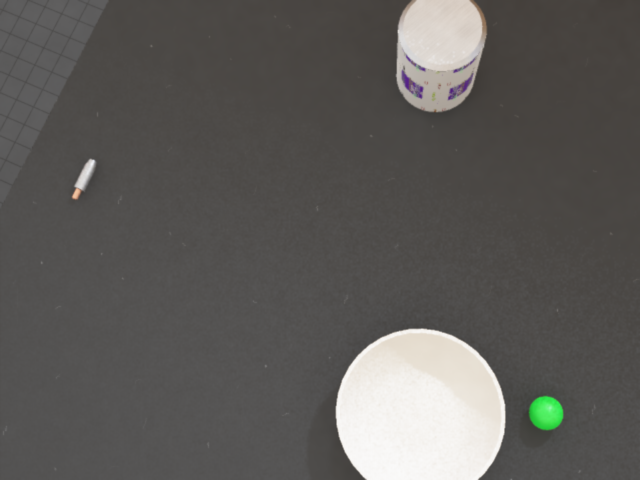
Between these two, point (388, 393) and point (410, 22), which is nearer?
point (410, 22)

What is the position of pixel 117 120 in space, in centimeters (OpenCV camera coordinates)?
(-20.1, -11.8, 82.2)

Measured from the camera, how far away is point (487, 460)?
0.697m

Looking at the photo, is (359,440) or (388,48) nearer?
(359,440)

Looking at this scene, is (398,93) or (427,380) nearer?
(427,380)

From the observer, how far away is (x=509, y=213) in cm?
77.4

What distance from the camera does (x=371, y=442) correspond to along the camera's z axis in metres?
0.732

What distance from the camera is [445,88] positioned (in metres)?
0.734

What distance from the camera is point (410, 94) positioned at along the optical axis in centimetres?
77.4

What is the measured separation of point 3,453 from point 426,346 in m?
0.403

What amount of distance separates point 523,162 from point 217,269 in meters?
0.306

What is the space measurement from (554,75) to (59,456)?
58.7 cm

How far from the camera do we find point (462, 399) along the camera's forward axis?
740 millimetres

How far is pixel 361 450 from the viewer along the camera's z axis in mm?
720

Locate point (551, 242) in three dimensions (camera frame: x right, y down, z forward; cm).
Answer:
(21.4, 0.2, 76.6)

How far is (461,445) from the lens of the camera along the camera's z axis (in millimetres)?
729

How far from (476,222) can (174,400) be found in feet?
1.068
